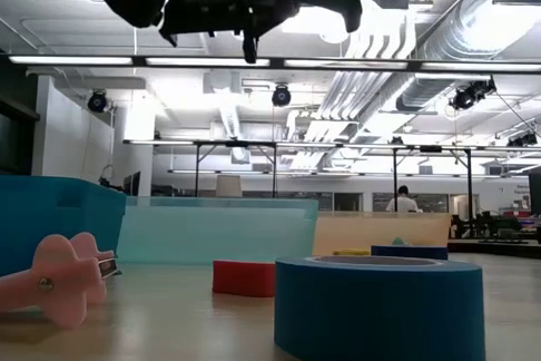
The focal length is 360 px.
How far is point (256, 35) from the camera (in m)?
0.588
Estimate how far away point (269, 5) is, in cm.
54.9
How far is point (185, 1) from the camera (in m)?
0.566
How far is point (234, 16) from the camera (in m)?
0.560
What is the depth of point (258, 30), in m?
0.582
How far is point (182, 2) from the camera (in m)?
0.566
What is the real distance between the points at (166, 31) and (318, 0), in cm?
24.1
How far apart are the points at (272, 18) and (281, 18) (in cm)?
1.4
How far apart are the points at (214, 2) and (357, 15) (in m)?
0.221
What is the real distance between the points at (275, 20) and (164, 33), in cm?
17.9
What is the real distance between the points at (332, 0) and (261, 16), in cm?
11.7
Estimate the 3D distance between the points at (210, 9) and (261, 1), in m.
0.079
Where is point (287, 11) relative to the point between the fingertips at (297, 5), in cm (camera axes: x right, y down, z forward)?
-1.5, 0.9, 0.3
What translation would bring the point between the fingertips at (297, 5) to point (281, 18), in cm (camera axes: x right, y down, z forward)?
-2.6, 1.9, 0.4
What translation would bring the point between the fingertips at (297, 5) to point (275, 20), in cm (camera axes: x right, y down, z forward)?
-3.5, 2.2, 0.5
